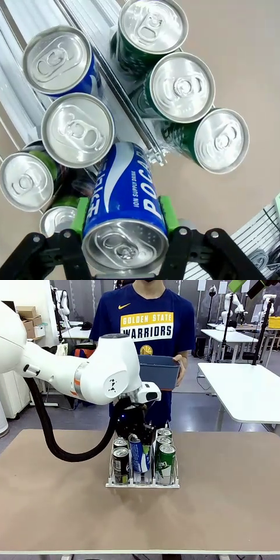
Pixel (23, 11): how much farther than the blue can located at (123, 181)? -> 4.0 inches
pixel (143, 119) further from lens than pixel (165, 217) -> yes
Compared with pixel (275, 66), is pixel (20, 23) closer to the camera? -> yes
